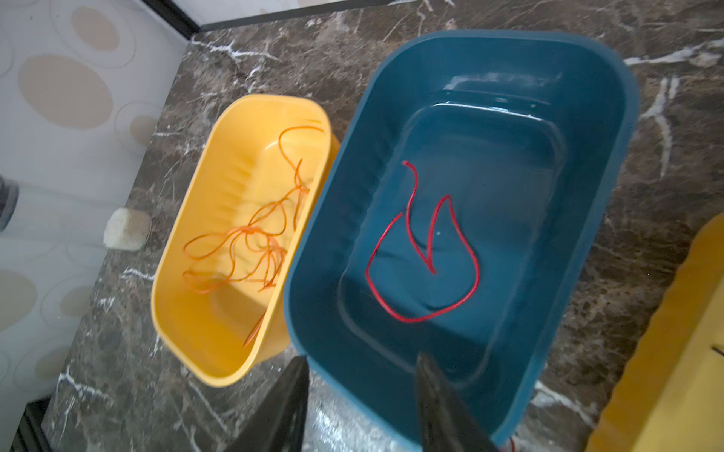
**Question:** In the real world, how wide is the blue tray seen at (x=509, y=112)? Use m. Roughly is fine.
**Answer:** 0.16 meters

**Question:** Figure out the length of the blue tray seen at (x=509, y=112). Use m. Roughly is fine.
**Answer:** 0.24 meters

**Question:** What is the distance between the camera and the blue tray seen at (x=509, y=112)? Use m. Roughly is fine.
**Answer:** 0.21 meters

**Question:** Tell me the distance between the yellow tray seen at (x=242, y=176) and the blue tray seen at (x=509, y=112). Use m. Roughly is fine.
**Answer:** 0.29 meters

